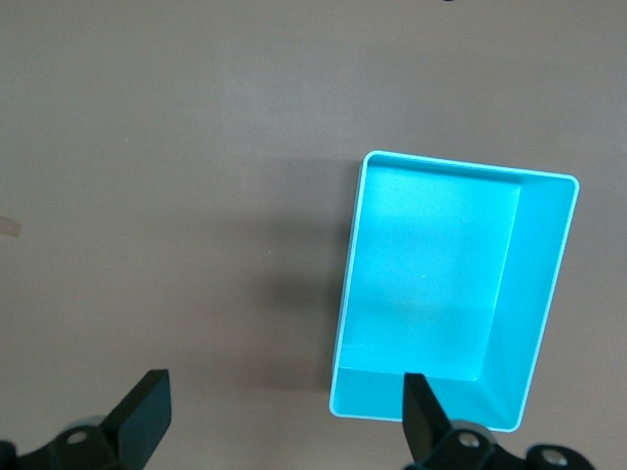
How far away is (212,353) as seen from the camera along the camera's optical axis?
0.571 metres

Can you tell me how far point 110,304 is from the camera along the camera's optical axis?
55.6cm

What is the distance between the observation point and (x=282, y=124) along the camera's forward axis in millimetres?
514

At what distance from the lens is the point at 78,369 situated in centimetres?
57.4

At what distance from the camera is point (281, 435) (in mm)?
598

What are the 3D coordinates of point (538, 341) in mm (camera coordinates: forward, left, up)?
(462, -265, -125)

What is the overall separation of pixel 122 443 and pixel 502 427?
1.677 ft

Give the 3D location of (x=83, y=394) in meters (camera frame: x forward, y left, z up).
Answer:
(0.582, 0.339, -0.236)

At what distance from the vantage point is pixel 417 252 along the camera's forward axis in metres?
0.543

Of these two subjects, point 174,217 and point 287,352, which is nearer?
point 174,217

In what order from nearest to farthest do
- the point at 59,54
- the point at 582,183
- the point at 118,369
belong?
the point at 59,54, the point at 582,183, the point at 118,369

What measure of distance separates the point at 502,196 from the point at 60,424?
720 millimetres

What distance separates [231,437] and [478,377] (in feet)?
1.252

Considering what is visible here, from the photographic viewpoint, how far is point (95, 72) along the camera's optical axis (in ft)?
1.638

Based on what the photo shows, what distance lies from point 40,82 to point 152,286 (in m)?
0.295

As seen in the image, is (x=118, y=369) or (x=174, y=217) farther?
(x=118, y=369)

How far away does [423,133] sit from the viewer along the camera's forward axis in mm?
517
